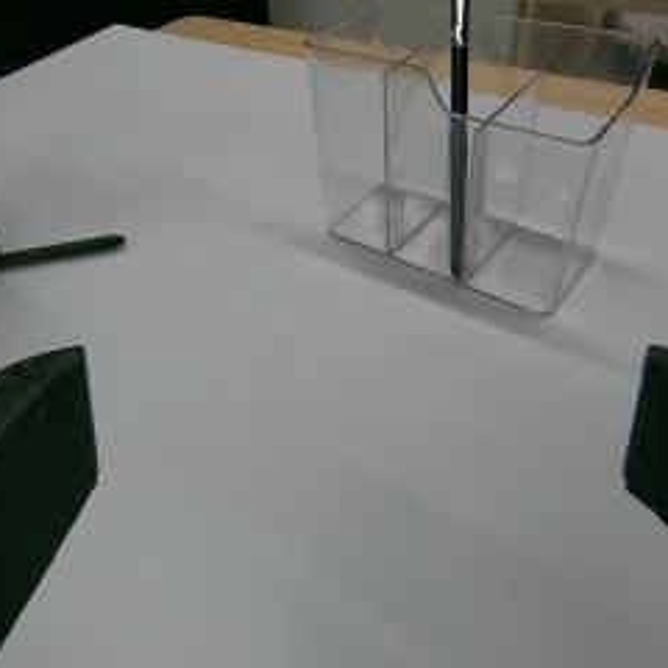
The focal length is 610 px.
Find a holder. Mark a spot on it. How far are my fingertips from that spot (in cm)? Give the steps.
Where the fingertips would meet: pixel (352, 368), depth ≈ 11.2 cm
Holder: pixel (480, 154), depth ≈ 23.6 cm
Ahead = object depth − fingertip depth = 23.6 − 11.2 = 12.4 cm
Right of the fingertips ≈ 5.9 cm
Down from the fingertips ≈ -7.6 cm
Distance = √(ahead² + right² + down²) = √(12.4² + 5.9² + (-7.6)²) = 15.7 cm
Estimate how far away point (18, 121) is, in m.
0.481
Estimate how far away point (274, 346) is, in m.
0.275
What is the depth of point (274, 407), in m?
0.251
